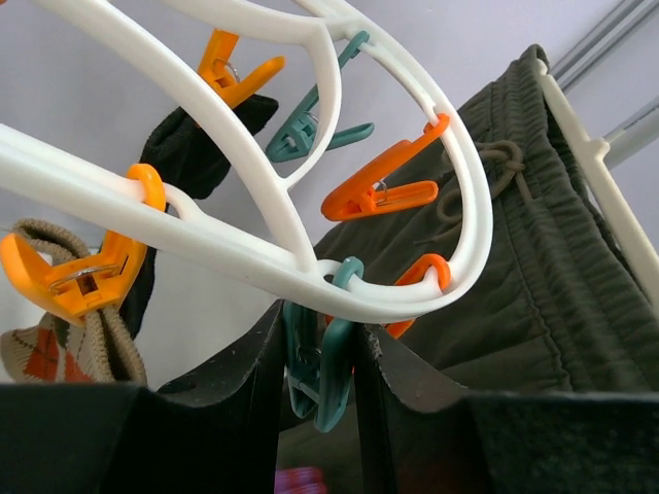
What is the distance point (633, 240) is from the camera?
0.639 ft

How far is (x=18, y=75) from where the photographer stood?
0.364 meters

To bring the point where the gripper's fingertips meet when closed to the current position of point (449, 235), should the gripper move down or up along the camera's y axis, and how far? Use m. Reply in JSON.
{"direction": "up", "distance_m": 0.032}

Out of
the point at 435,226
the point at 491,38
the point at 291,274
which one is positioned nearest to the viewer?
the point at 291,274

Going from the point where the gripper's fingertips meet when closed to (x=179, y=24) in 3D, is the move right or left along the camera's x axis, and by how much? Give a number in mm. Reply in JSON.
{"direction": "left", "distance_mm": 138}

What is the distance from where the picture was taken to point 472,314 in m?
0.258

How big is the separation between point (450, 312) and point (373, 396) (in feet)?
0.710

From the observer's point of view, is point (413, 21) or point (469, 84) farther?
point (469, 84)

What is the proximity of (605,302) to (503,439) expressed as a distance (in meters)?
0.191

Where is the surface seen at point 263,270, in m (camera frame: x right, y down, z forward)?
(-0.017, 0.005, 0.102)

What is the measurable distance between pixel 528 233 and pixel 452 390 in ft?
0.691

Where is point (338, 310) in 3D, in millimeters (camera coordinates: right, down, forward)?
(2, 17, 114)

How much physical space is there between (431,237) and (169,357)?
383 mm

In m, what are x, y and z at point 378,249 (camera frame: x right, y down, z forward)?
(0.054, -0.001, 0.450)

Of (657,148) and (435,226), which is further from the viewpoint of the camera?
(657,148)

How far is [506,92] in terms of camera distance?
39.8cm

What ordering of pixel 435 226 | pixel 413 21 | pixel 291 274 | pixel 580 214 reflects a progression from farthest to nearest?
pixel 413 21, pixel 435 226, pixel 580 214, pixel 291 274

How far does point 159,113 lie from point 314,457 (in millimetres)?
381

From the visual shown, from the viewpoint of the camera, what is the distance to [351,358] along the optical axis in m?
0.123

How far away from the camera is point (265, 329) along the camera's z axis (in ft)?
0.361

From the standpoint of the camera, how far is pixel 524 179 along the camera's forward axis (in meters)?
0.285

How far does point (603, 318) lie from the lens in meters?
0.181

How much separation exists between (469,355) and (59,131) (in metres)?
0.455

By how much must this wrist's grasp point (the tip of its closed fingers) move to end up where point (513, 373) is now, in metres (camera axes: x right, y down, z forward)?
(0.096, 0.042, 0.053)

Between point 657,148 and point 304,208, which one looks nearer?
point 657,148

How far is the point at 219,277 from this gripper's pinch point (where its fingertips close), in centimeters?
51.7

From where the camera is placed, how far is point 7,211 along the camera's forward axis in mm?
496
